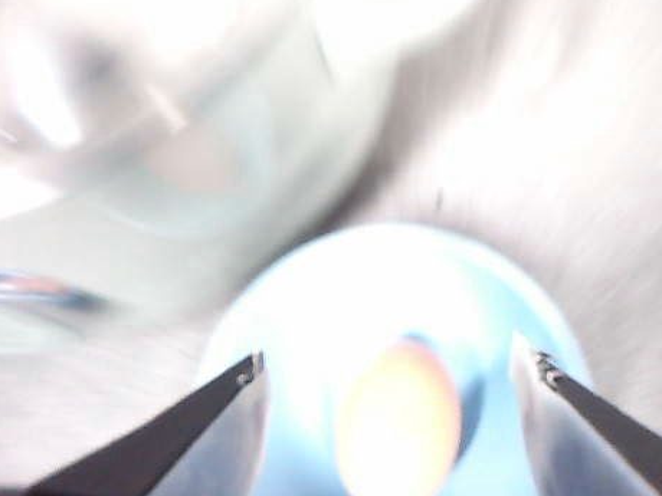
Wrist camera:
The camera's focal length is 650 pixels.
Question: Which way is the plate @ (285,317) from the fingertips, left or right, and how far?
Answer: left by 38 mm

Question: Tell me the horizontal and vertical moves to align the end effector with the egg.
Answer: right by 1 mm / down by 61 mm

Question: Quick check: fingertips to the plate, along the approach axis, how far?
Answer: 81 mm

Question: Report the distance the egg lies ahead of the fingertips along the gripper's heading.
Answer: 60 mm

